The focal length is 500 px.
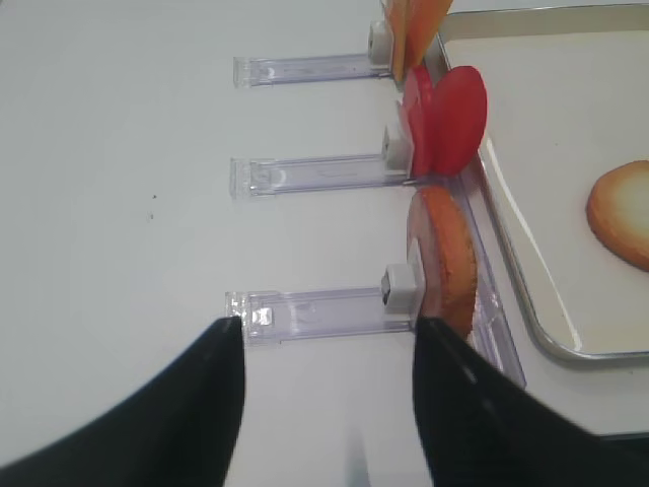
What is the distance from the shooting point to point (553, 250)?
361 mm

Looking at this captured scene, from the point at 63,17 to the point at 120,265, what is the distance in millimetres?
361

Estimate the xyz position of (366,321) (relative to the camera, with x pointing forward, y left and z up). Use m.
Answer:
(0.342, -0.028, -0.069)

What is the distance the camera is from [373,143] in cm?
44.2

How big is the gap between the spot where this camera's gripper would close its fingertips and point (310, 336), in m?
0.224

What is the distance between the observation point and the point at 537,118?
0.440 meters

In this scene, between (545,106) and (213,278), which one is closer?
(213,278)

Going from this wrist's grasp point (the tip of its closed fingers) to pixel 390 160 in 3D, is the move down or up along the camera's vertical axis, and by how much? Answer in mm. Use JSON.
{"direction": "up", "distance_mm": 75}

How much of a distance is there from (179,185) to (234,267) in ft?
0.327

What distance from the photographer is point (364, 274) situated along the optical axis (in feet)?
1.194

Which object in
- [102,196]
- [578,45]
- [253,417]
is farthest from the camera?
[578,45]

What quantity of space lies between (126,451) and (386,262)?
1.024ft

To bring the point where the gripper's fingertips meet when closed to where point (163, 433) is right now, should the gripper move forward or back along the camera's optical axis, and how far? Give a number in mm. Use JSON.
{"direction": "back", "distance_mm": 52}

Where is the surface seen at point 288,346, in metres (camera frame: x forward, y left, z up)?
(0.335, 0.025, -0.085)

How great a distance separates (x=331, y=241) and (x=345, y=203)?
0.039 meters

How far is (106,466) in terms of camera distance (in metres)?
0.061

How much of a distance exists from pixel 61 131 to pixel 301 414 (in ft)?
1.149

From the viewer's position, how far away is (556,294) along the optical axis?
1.120 ft

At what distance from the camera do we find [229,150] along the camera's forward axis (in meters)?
0.447

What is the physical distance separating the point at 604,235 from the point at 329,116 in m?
0.250

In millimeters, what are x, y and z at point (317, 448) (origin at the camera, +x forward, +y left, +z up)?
(296, 5, -135)

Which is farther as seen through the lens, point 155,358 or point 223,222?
point 223,222

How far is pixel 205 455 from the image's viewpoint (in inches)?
3.42

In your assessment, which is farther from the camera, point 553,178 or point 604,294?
point 553,178

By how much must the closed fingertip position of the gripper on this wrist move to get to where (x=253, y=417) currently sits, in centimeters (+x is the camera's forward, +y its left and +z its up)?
(18.8, 4.6, -9.4)

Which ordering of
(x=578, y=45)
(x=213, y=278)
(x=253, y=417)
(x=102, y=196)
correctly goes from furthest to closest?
1. (x=578, y=45)
2. (x=102, y=196)
3. (x=213, y=278)
4. (x=253, y=417)

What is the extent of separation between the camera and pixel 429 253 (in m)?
0.279
